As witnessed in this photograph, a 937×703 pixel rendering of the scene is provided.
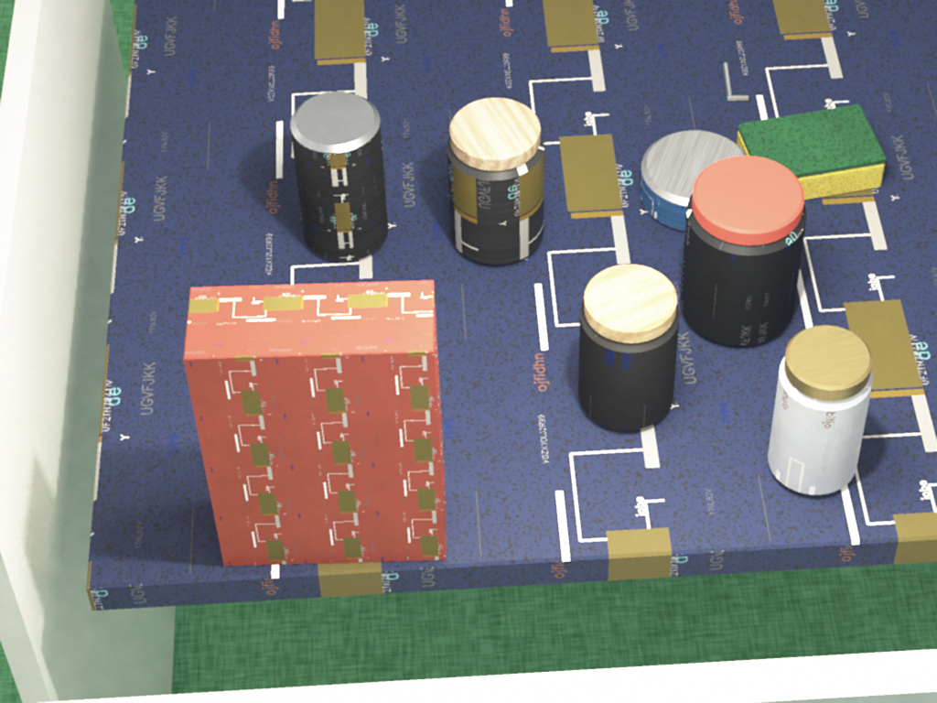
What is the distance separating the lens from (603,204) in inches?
63.92

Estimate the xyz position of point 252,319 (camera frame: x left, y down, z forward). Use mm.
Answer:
(132, -19, 1261)

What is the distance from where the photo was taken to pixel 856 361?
4.454ft

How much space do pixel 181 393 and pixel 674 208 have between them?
0.400 m

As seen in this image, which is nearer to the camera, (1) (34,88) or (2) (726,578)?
(1) (34,88)

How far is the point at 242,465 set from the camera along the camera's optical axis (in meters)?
1.322

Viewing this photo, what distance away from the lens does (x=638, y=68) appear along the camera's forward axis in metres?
1.728

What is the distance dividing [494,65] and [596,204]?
0.184 meters

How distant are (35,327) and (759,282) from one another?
523 millimetres

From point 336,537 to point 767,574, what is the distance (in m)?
0.915

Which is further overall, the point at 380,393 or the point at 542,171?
the point at 542,171

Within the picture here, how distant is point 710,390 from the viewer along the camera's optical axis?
1496 mm

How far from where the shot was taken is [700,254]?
1.468 meters

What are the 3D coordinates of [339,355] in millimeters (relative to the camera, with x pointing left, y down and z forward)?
(77, 2, 1243)

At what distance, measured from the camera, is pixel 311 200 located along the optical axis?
1.545 m

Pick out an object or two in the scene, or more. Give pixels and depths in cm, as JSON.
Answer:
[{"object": "sponge", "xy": [820, 149], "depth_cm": 161.2}]

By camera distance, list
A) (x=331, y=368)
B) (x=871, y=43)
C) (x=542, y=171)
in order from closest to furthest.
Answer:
1. (x=331, y=368)
2. (x=542, y=171)
3. (x=871, y=43)

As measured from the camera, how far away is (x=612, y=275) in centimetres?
142.4
